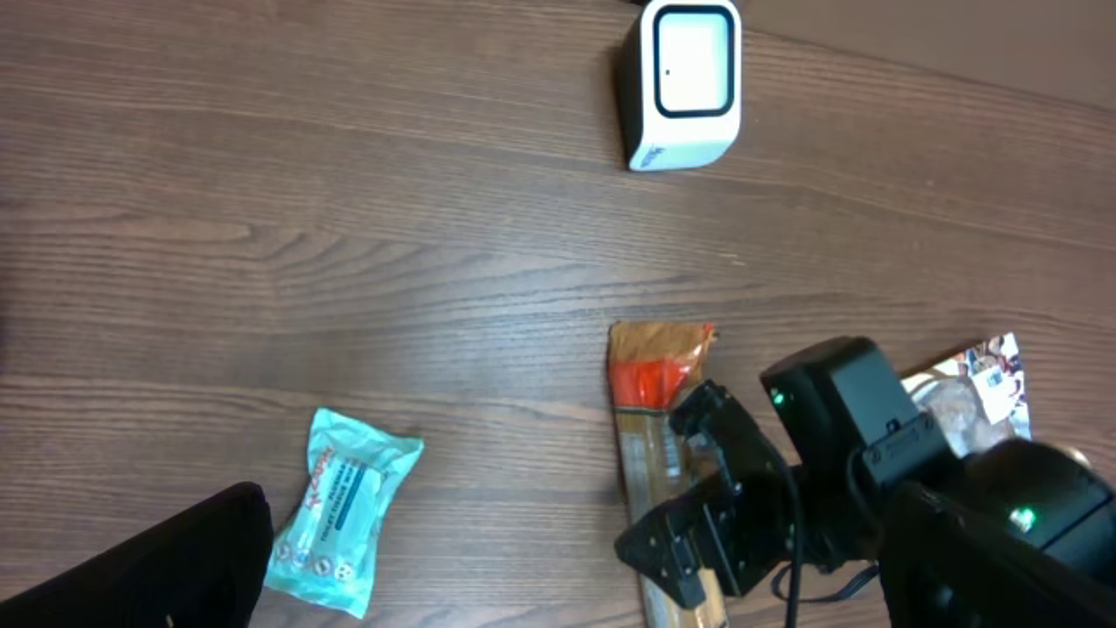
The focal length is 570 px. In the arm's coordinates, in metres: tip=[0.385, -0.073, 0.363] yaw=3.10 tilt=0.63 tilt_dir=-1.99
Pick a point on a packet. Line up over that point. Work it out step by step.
Packet: at (361, 459)
Where the gripper would land: (436, 414)
Gap right in the image ≈ -0.054 m
Gap up in the image ≈ -0.031 m
Image right, in the arm's axes = (cos(yaw), sin(yaw)) = (cos(3.10), sin(3.10)) = (-0.999, 0.042)
Image up, in the arm's axes = (-sin(yaw), cos(yaw)) = (-0.042, -0.999)
Move = gap right × image right + gap up × image up = -0.054 × (-0.999, 0.042) + (-0.031) × (-0.042, -0.999) = (0.055, 0.029) m
Goal = tip + move = (0.385, -0.073) + (0.055, 0.029) = (0.440, -0.044) m
Distance to move = √(0.055² + 0.029²) = 0.062 m
Lined up before the move (within 0.02 m)? 0.062 ≥ 0.02, so no
